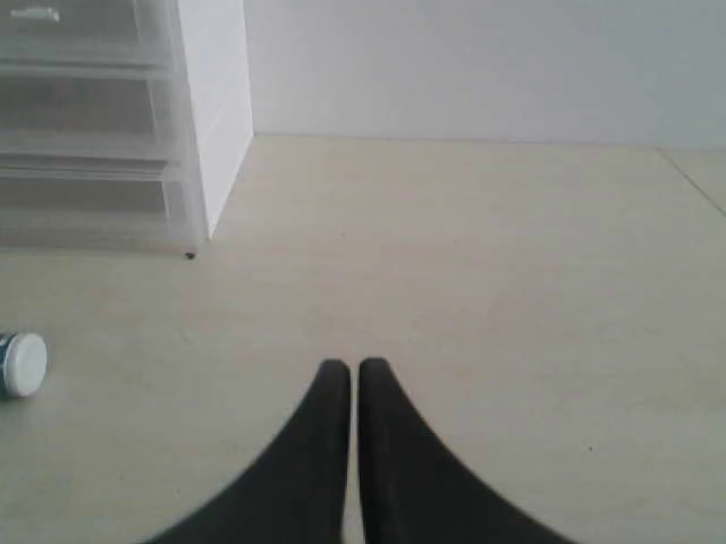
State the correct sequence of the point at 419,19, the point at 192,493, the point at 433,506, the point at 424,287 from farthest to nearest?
the point at 419,19 > the point at 424,287 > the point at 192,493 > the point at 433,506

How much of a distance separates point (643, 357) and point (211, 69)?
38.3cm

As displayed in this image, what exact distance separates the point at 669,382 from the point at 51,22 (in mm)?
461

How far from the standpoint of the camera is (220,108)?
0.49 meters

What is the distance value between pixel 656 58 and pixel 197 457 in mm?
597

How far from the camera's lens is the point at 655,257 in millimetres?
466

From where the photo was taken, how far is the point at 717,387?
0.35 metres

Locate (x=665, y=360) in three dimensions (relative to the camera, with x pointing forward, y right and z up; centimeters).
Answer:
(36.5, 19.6, -7.3)

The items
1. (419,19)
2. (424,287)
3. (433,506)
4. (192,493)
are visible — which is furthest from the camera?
(419,19)

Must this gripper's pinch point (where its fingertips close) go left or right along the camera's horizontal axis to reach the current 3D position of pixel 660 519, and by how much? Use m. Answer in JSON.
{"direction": "right", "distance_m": 0.146}

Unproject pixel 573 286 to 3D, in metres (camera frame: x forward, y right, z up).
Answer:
(0.431, 0.162, -0.030)

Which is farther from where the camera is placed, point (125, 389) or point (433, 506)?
point (125, 389)

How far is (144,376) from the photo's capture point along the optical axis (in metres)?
0.34

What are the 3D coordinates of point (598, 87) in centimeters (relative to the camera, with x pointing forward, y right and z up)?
(62.2, 26.1, 17.6)

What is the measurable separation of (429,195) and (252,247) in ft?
0.61

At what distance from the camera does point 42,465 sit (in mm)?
292

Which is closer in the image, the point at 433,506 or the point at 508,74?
the point at 433,506

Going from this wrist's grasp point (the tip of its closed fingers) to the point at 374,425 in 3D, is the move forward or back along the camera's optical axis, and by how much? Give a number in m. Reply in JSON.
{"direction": "back", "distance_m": 0.032}

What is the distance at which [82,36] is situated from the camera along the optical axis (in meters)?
0.38

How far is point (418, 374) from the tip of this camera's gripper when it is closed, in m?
0.24

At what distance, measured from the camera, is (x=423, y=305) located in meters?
0.41

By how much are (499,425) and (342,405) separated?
0.25 meters

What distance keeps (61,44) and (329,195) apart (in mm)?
249

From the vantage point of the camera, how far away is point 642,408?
331mm

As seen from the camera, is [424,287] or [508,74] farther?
[508,74]

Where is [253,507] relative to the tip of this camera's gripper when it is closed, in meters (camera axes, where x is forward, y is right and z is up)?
(-0.054, -0.012, 0.001)

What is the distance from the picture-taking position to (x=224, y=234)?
0.48m
